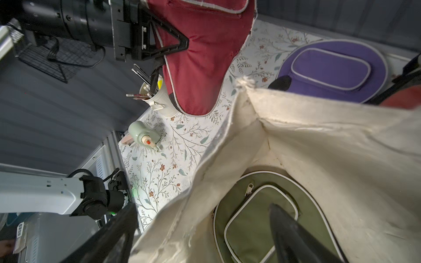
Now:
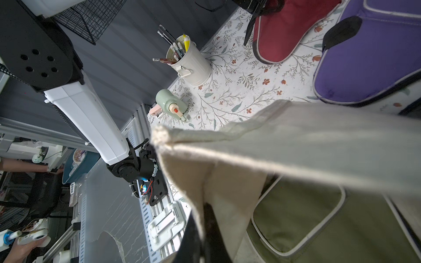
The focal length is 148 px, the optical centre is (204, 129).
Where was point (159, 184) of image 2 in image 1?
[129, 217]
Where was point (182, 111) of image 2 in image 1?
[154, 142]
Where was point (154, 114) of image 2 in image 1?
[126, 143]
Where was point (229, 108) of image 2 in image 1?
[198, 140]
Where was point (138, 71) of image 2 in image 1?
[111, 101]
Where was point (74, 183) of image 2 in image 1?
[22, 223]
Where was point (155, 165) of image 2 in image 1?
[126, 197]
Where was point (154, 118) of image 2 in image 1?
[126, 146]
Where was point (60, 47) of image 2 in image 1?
moved
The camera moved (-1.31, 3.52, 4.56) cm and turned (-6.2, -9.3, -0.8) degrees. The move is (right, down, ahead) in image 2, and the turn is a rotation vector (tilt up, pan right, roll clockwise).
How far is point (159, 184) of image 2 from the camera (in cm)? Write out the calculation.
Same point in image 1: (129, 217)
Lens distortion: small, but non-square pixels can throw off triangulation
Estimated depth ≈ 44.3 cm
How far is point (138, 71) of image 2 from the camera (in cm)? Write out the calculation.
Same point in image 1: (111, 101)
Lens distortion: small, but non-square pixels can throw off triangulation
Estimated depth ≈ 55.5 cm
